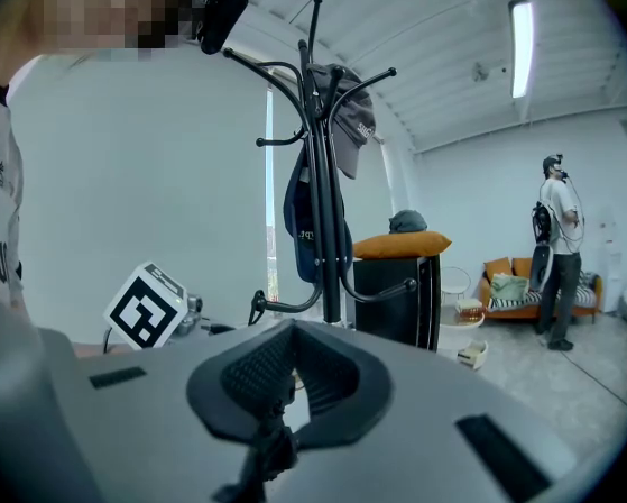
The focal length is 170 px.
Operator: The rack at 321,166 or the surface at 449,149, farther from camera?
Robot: For the rack at 321,166 versus the surface at 449,149, the deeper object is the surface at 449,149.
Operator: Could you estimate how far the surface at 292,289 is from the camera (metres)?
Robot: The estimated depth of the surface at 292,289 from the camera is 0.94 meters.
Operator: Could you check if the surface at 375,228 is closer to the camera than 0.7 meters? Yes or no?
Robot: No
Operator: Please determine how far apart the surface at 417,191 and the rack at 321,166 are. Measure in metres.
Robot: The estimated distance from the rack at 321,166 to the surface at 417,191 is 2.76 meters.
